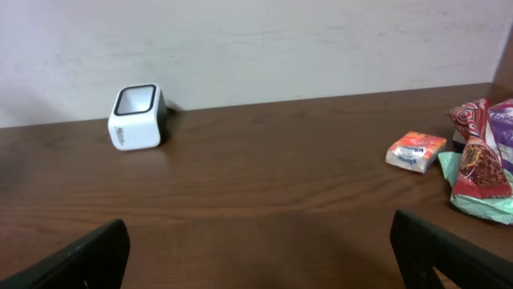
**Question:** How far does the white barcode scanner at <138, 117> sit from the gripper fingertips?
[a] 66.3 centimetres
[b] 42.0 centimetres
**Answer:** b

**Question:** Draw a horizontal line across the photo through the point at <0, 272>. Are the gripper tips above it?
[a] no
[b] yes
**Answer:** b

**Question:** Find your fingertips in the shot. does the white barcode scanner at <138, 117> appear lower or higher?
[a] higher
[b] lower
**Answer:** a

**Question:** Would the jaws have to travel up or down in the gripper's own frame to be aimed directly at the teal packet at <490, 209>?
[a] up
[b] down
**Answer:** b

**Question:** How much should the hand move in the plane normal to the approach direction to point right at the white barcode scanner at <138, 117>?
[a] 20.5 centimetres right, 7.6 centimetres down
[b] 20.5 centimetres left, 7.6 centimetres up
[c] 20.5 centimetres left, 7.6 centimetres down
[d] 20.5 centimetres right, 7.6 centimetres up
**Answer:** c

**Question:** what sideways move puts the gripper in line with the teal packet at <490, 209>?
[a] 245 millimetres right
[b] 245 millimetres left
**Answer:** a

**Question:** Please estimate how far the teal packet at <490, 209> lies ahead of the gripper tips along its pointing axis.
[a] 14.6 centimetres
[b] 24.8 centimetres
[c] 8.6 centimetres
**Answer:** a

